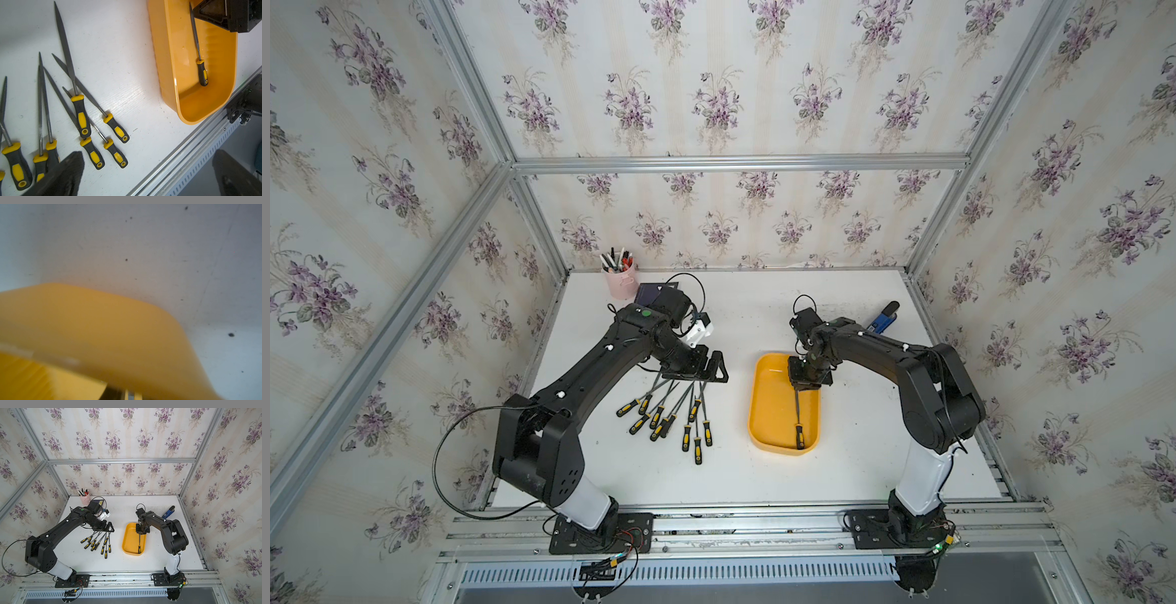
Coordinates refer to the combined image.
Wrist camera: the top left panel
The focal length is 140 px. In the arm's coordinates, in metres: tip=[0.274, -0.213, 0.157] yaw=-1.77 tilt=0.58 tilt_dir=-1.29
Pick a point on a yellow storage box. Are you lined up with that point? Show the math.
Yellow storage box: pixel (167, 44)
Spot straight below the gripper: (103, 94)
Gap right in the picture ≈ 0.082 m
Gap up in the picture ≈ 0.074 m
Picture right, in the arm's axes = (cos(yaw), sin(yaw)) = (cos(-1.77), sin(-1.77)) = (-0.198, -0.980)
Picture up, in the arm's axes = (-sin(yaw), cos(yaw)) = (0.980, -0.198)
Move = gap right × picture right + gap up × picture up = 0.082 × (-0.198, -0.980) + 0.074 × (0.980, -0.198) = (0.056, -0.095) m
Target = tip + move = (0.274, -0.213) + (0.056, -0.095) = (0.330, -0.308) m
Length of the move = √(0.056² + (-0.095)²) = 0.110 m
Lined up (within 0.02 m)? 0.110 ≥ 0.02, so no
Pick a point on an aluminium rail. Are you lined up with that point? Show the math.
Aluminium rail: pixel (199, 145)
Spot straight below the gripper: (103, 94)
Gap right in the picture ≈ 0.251 m
Gap up in the picture ≈ -0.186 m
Picture right, in the arm's axes = (cos(yaw), sin(yaw)) = (cos(-1.77), sin(-1.77)) = (-0.198, -0.980)
Picture up, in the arm's axes = (-sin(yaw), cos(yaw)) = (0.980, -0.198)
Move = gap right × picture right + gap up × picture up = 0.251 × (-0.198, -0.980) + (-0.186) × (0.980, -0.198) = (-0.232, -0.209) m
Target = tip + move = (0.274, -0.213) + (-0.232, -0.209) = (0.042, -0.422) m
Length of the move = √((-0.232)² + (-0.209)²) = 0.312 m
Lined up (within 0.02 m)? 0.312 ≥ 0.02, so no
